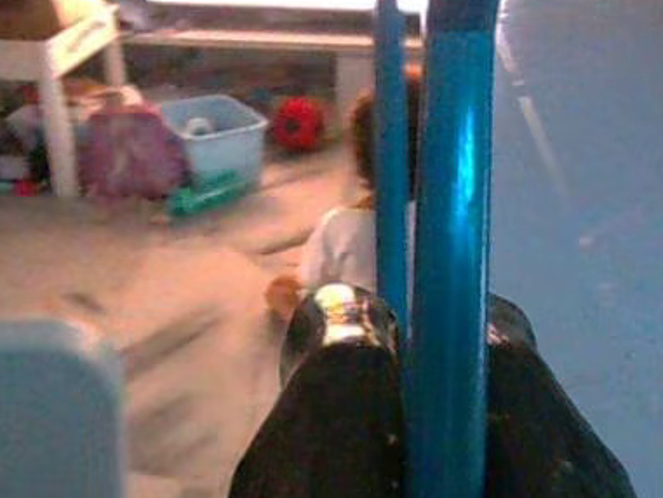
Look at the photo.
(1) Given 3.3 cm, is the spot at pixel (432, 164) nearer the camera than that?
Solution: No
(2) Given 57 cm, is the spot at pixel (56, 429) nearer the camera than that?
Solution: Yes
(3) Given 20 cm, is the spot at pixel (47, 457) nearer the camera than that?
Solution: No
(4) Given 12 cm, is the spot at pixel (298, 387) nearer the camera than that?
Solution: Yes
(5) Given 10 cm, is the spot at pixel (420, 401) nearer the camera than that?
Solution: Yes
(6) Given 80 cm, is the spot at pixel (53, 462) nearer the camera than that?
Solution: Yes
